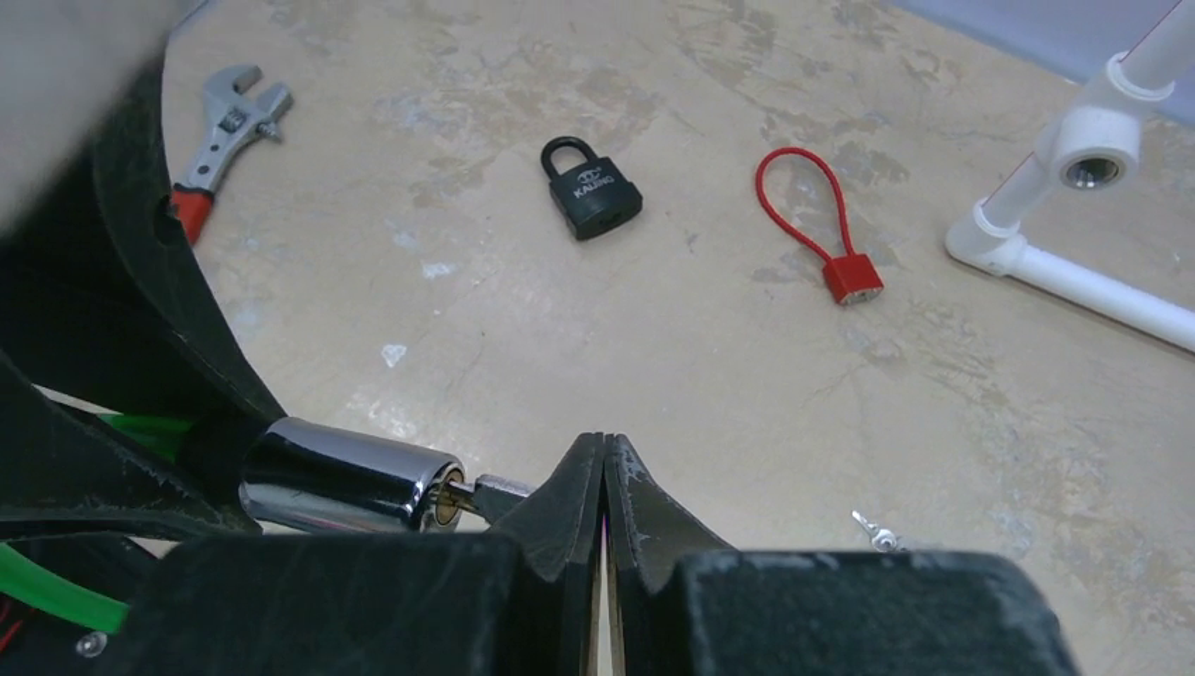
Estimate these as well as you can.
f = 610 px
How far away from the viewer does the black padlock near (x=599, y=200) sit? around 44.4cm
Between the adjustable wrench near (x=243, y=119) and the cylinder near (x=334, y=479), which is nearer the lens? the cylinder
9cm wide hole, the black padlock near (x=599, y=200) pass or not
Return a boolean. true
